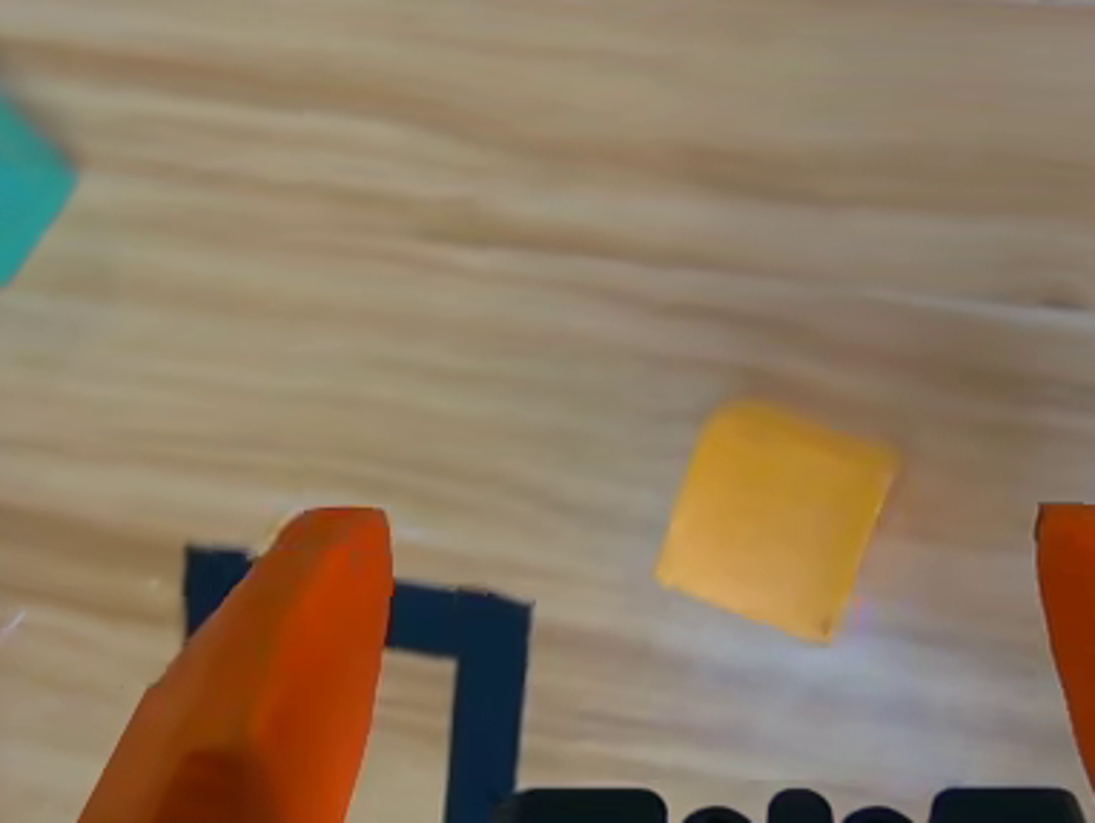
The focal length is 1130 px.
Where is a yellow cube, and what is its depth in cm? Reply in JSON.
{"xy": [781, 494], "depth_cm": 22.9}
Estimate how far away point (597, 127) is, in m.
0.27
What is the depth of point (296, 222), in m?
0.29
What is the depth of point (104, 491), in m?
0.31
